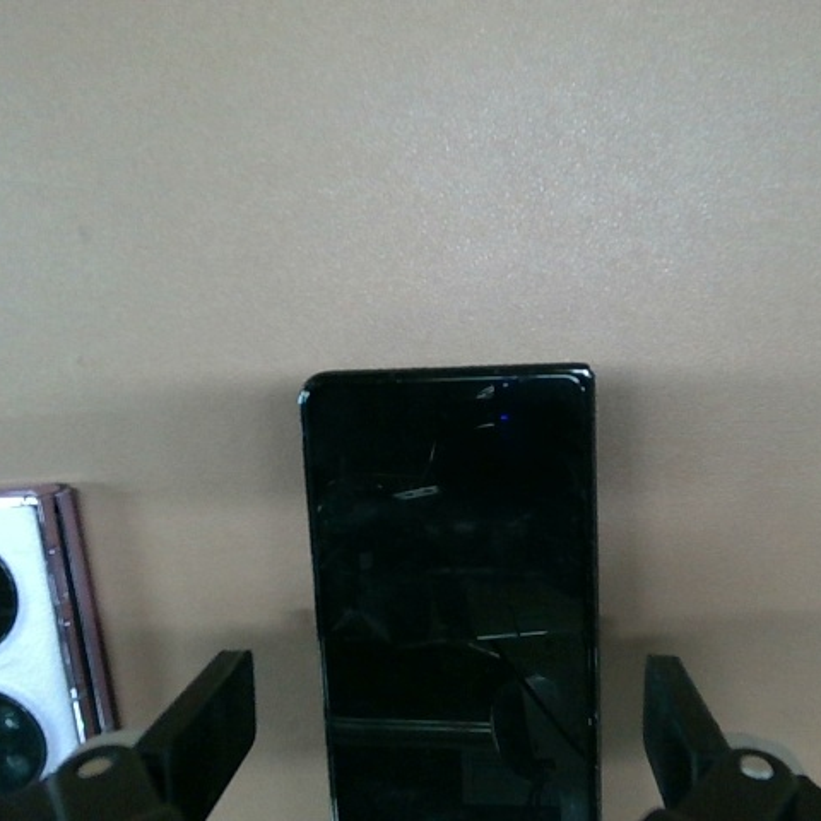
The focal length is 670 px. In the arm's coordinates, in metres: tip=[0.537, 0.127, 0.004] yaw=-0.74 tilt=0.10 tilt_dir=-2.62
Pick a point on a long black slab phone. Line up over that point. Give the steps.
Long black slab phone: pixel (452, 590)
Where the gripper would land: (451, 668)
Error right in the image ≈ 0.001 m
Error up in the image ≈ 0.021 m
Image right, in the arm's axes = (cos(yaw), sin(yaw)) = (cos(-0.74), sin(-0.74)) = (0.738, -0.674)
Image up, in the arm's axes = (-sin(yaw), cos(yaw)) = (0.674, 0.738)
Move = error right × image right + error up × image up = 0.001 × (0.738, -0.674) + 0.021 × (0.674, 0.738) = (0.015, 0.015) m
New position = tip + move = (0.537, 0.127) + (0.015, 0.015) = (0.552, 0.142) m
Distance to move = √(0.015² + 0.015²) = 0.021 m
Lined up before the move (within 0.02 m)? 0.021 ≥ 0.02, so no
